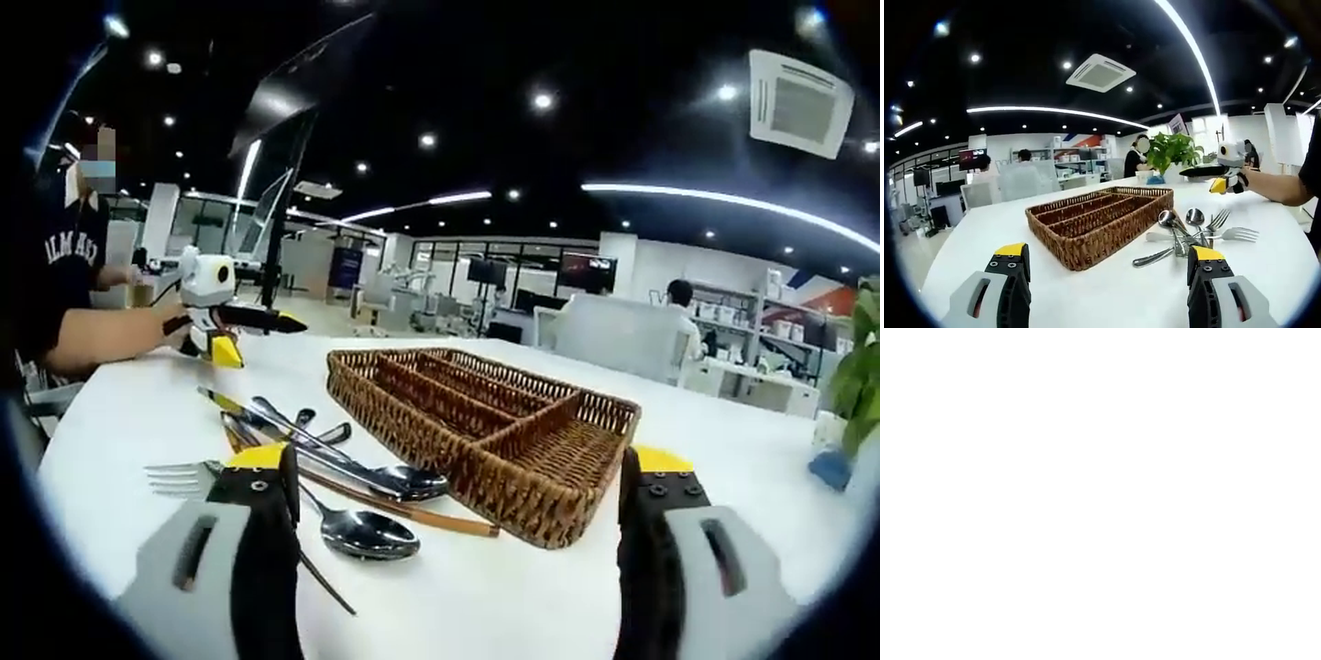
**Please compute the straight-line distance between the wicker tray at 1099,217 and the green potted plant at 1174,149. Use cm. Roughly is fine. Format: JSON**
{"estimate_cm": 59}

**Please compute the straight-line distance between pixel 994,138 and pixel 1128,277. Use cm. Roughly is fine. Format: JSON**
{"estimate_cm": 467}

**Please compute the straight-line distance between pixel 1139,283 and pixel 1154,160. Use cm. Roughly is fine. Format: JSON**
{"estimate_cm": 70}

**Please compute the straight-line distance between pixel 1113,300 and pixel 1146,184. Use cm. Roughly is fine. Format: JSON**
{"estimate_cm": 78}

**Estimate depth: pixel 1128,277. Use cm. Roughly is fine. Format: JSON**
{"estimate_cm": 14}

